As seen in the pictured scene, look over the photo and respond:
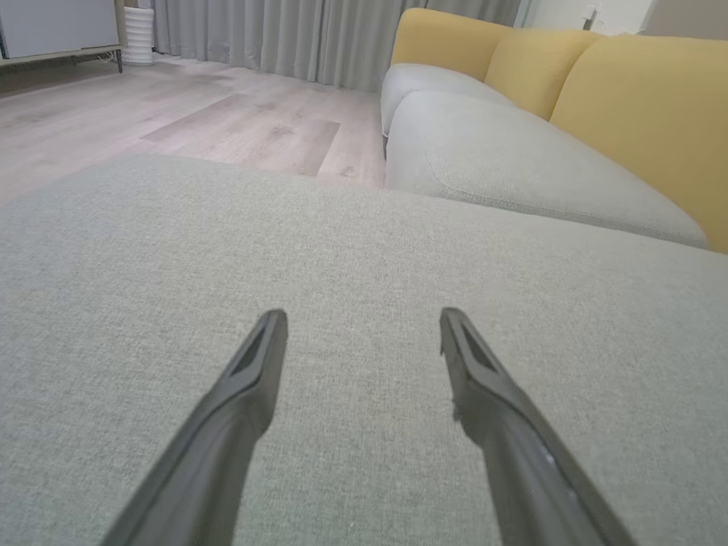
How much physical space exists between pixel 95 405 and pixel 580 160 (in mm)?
964

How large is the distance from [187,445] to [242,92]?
9.502 ft

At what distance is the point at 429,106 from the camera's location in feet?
4.009

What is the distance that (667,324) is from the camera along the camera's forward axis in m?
0.301

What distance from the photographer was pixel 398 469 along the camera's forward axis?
18.0 cm

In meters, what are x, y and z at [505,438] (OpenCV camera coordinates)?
(0.027, 0.031, 0.071)

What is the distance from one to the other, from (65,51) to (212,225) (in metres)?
2.484

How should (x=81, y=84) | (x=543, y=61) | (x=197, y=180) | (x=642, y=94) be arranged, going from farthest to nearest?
(x=81, y=84) > (x=543, y=61) > (x=642, y=94) > (x=197, y=180)

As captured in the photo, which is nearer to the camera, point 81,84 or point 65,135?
point 65,135

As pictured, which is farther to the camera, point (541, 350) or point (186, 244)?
point (186, 244)

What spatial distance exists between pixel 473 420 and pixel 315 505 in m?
0.114

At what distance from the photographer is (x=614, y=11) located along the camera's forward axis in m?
1.799

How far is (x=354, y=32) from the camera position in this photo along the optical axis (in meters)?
3.328

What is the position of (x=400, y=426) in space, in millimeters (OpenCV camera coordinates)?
(19, 79, 196)

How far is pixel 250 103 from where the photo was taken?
2384 millimetres

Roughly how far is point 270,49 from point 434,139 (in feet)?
10.392

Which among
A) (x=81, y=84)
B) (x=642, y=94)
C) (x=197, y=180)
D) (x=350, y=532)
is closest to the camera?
(x=350, y=532)

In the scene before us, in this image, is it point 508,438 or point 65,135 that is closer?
point 508,438

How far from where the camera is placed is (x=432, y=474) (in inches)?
7.10

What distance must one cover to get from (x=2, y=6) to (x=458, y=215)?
7.451ft

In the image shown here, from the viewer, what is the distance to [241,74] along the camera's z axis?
3190 millimetres

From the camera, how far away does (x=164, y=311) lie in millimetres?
233

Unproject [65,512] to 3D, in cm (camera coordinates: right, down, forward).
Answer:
(-12.1, 9.7, 14.7)
